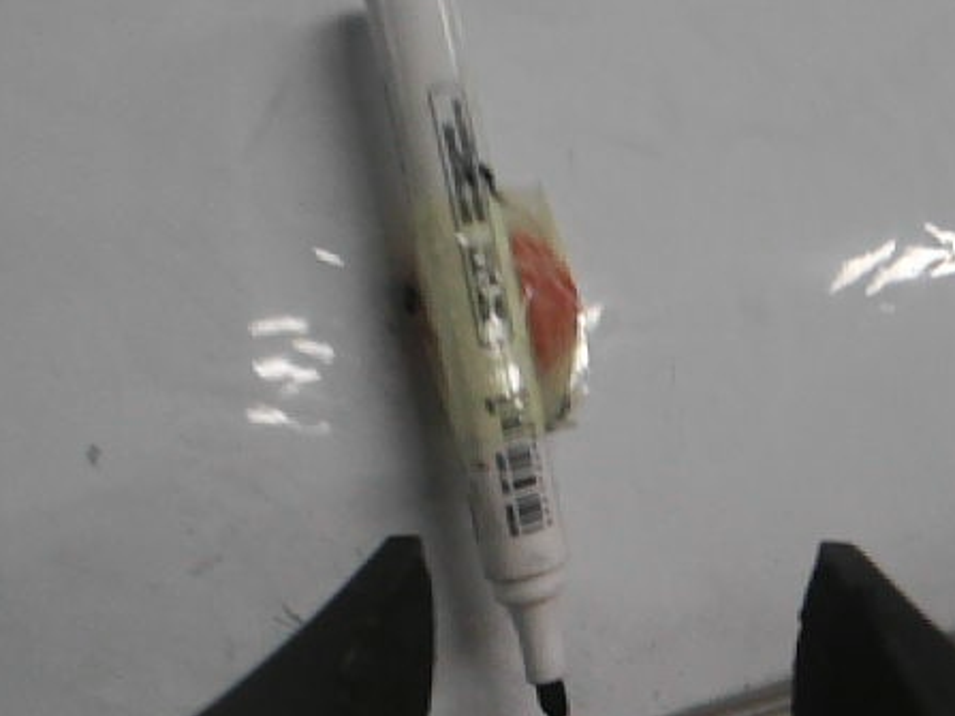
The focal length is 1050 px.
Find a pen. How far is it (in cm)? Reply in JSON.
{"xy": [460, 240], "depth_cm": 17.5}
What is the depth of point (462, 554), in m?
0.20
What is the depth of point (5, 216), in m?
0.17
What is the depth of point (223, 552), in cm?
18.1
